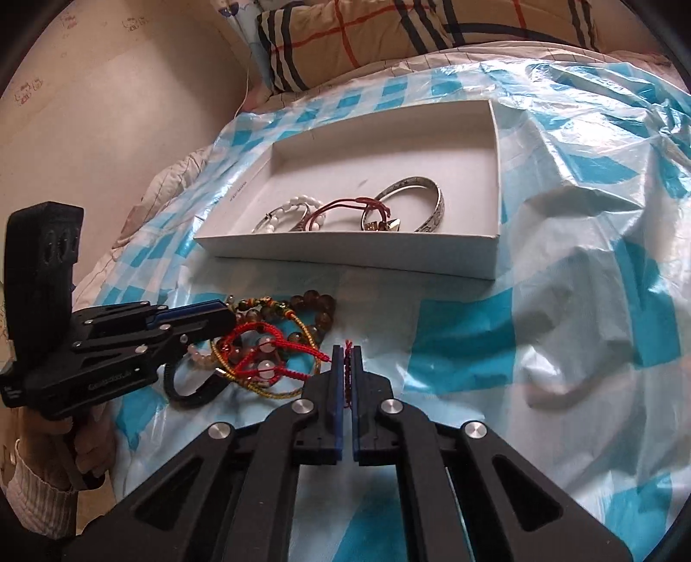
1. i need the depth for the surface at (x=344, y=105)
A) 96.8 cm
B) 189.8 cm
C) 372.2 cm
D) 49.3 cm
D)
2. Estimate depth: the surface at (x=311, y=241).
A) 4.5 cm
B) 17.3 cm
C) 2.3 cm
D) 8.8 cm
B)
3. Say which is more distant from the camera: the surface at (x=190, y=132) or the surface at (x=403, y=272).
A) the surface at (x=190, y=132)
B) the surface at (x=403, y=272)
A)
